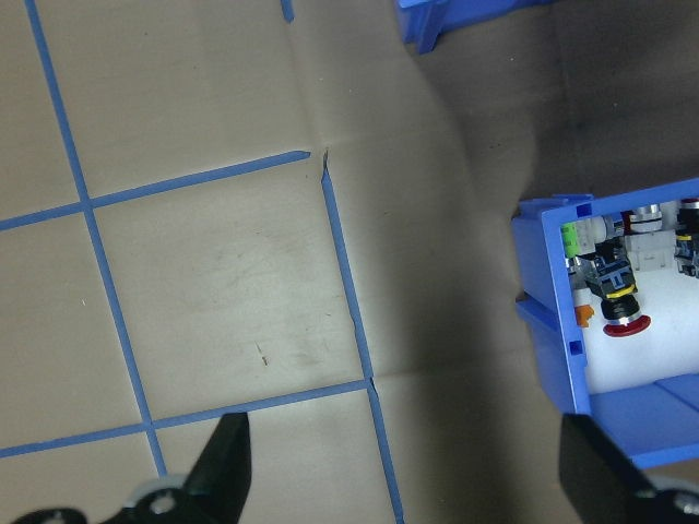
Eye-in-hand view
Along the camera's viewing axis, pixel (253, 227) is 50 cm out.
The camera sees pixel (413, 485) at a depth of 52 cm.
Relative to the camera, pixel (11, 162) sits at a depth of 50 cm.
